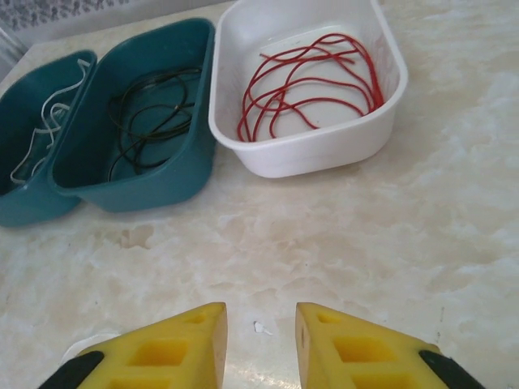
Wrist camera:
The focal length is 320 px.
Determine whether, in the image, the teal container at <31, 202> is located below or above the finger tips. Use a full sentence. The teal container at <31, 202> appears above the finger tips in the image.
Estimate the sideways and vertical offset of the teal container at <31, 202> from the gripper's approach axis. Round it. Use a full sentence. Move the gripper 23 centimetres to the left and 7 centimetres down.
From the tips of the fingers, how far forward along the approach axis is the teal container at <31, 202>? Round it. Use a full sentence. The remaining forward travel before the fingers are even with the teal container at <31, 202> is 22 centimetres.
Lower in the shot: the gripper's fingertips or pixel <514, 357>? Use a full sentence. Pixel <514, 357> is lower in the shot.
